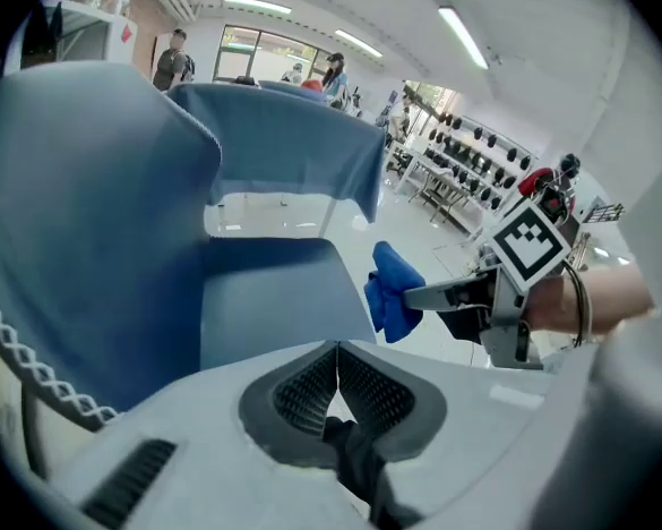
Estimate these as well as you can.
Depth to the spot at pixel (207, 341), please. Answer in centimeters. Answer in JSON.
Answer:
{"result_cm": 26.5}
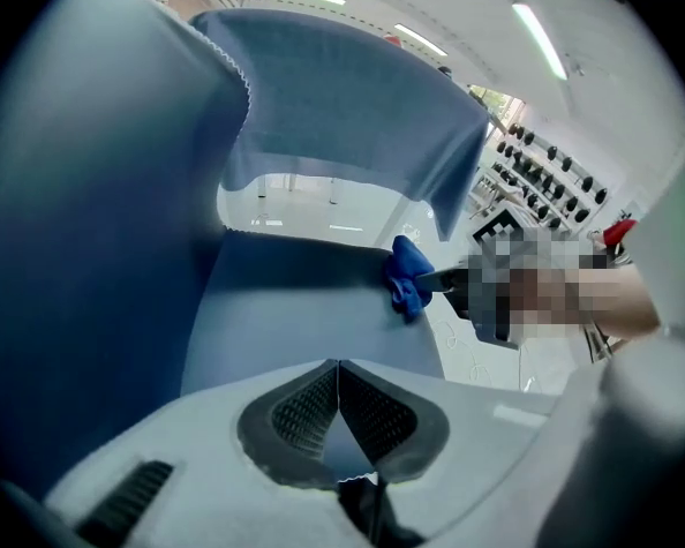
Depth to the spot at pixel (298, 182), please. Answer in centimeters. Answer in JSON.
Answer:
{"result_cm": 126.3}
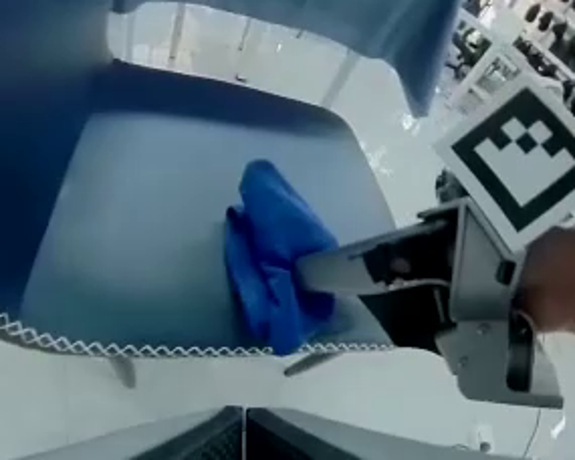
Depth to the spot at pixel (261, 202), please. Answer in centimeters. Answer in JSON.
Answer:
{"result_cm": 22.6}
